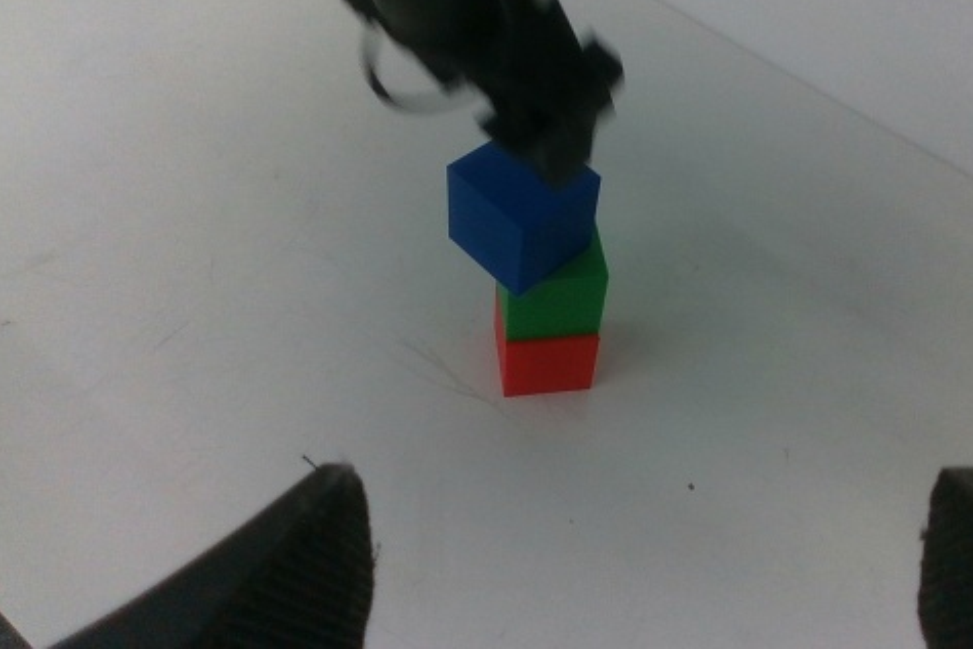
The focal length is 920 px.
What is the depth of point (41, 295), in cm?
51.6
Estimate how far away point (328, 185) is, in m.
0.593
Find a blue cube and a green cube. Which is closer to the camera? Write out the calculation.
Blue cube: at (521, 220), depth ≈ 41.0 cm
Green cube: at (556, 310), depth ≈ 47.0 cm
Comparison: 41.0 < 47.0
Answer: blue cube
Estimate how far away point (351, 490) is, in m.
0.110
